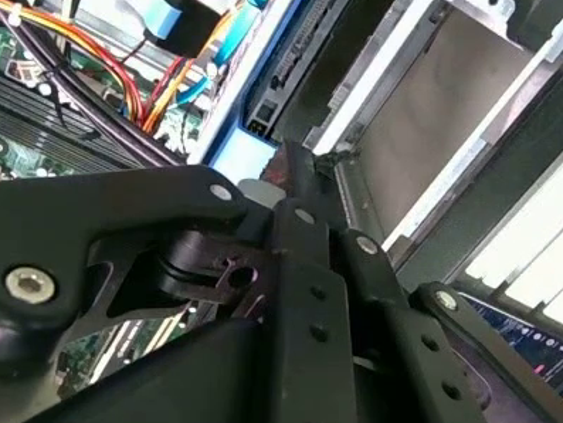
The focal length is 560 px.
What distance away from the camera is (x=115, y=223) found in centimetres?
8.9

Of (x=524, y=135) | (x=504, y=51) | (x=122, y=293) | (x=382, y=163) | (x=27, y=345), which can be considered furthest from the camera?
(x=382, y=163)

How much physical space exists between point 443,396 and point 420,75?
25.9 centimetres

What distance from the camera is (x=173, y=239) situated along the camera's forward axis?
0.344 feet

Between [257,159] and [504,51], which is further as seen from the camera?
[504,51]

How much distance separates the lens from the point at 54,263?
2.95 inches

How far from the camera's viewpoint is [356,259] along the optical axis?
0.397ft

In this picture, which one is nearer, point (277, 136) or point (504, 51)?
point (277, 136)

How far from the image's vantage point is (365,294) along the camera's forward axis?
10.9 cm

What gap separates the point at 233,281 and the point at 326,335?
1.35 inches

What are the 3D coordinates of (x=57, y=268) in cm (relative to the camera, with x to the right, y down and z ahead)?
(-3.0, 0.8, 7.4)

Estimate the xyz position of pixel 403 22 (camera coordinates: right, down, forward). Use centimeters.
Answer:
(4.0, -6.2, 18.6)

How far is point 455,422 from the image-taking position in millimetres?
80

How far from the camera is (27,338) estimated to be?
6.6 centimetres

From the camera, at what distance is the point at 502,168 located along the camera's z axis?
0.192m

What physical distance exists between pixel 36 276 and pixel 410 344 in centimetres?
5.9

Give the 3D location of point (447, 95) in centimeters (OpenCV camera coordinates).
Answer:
(8.0, -5.6, 27.3)

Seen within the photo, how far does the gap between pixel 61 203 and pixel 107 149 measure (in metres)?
0.274

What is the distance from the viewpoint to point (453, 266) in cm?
21.1

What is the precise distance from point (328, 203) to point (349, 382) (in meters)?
0.068

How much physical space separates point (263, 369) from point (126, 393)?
1.9 cm

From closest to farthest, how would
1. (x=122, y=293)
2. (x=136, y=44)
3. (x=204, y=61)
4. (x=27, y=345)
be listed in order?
(x=27, y=345)
(x=122, y=293)
(x=204, y=61)
(x=136, y=44)

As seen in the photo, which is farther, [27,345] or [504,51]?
[504,51]
